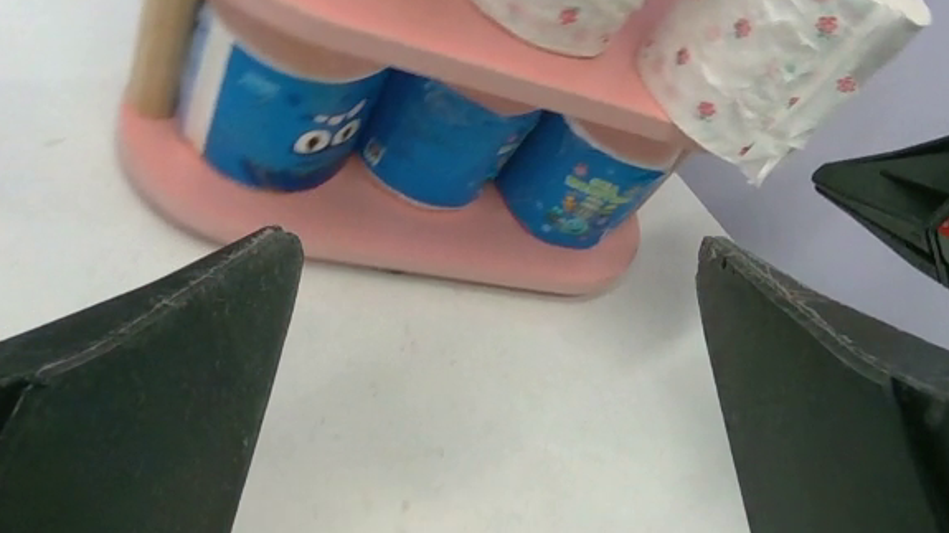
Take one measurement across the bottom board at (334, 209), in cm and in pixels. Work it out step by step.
Real span ≈ 35.4 cm
Opposite edges: (121, 163), (622, 272)
Span in the image = √((622 − 121)² + (272 − 163)²) = 513 px
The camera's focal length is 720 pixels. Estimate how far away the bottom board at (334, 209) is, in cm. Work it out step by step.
Distance from the camera = focal length × real span / span in the image = 720 × 35.4 / 513 = 49.7 cm
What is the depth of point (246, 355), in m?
0.122
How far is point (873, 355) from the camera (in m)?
0.083
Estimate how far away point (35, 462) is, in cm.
7.0
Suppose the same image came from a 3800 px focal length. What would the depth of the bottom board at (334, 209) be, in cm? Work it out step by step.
Distance from the camera = focal length × real span / span in the image = 3800 × 35.4 / 513 = 262.2 cm
